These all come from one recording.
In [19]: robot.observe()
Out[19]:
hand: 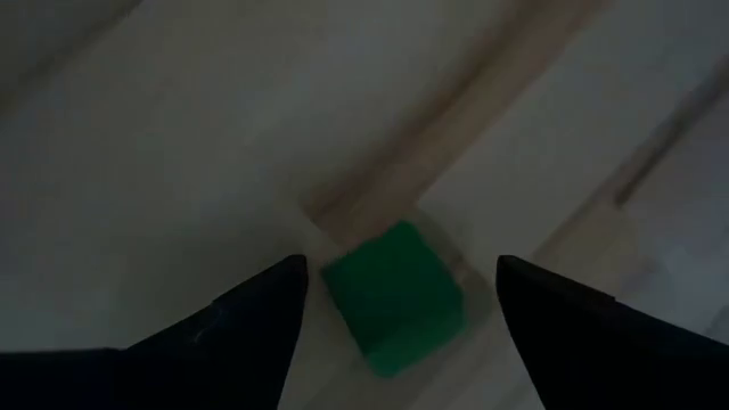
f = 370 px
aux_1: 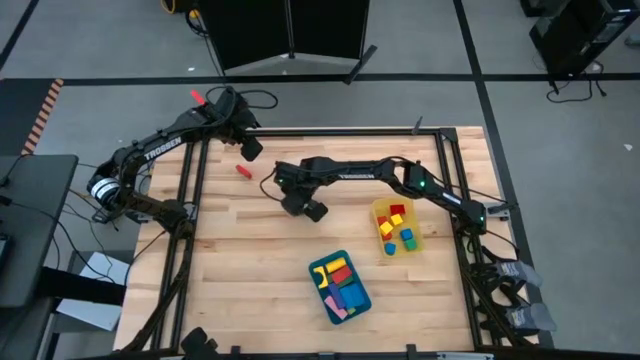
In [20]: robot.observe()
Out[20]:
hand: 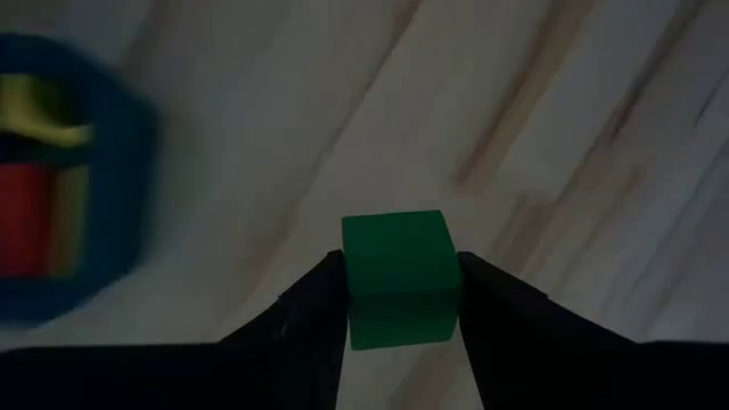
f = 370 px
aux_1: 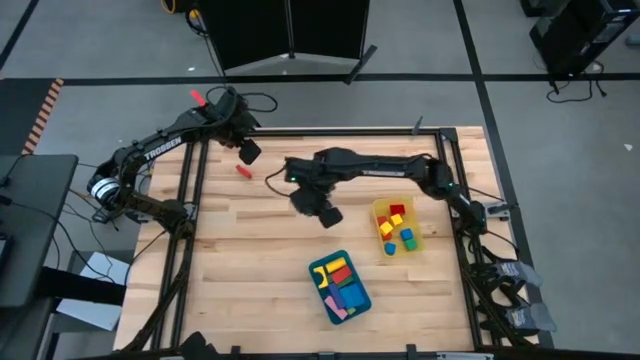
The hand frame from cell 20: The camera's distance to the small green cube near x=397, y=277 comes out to 94 millimeters.
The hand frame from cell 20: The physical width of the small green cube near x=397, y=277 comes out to 29 millimeters.
